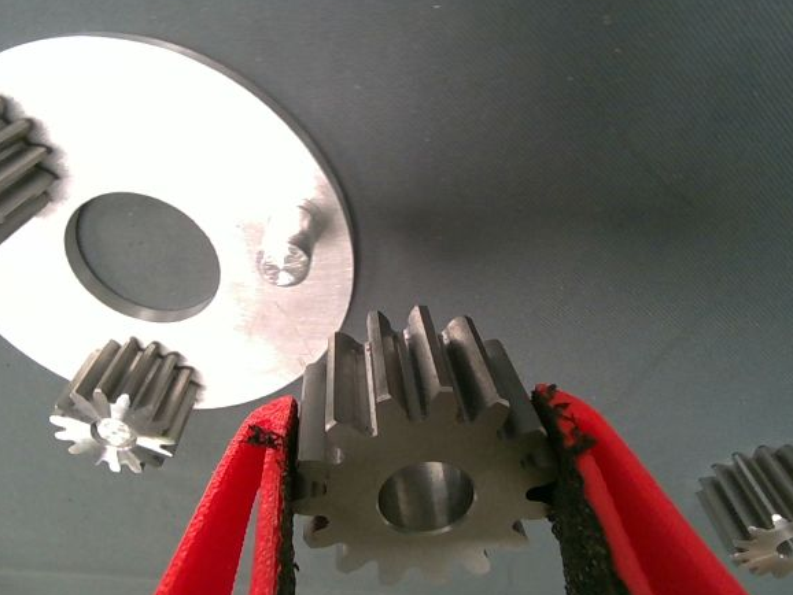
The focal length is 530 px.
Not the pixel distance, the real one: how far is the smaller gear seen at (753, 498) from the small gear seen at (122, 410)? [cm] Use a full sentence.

The distance of the smaller gear seen at (753, 498) from the small gear seen at (122, 410) is about 24.3 centimetres.

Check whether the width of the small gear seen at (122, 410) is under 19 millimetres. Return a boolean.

False

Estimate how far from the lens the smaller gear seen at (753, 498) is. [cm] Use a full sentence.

The depth of the smaller gear seen at (753, 498) is 21.1 centimetres.

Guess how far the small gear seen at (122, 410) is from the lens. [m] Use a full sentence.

The distance between the lens and the small gear seen at (122, 410) is 0.168 metres.

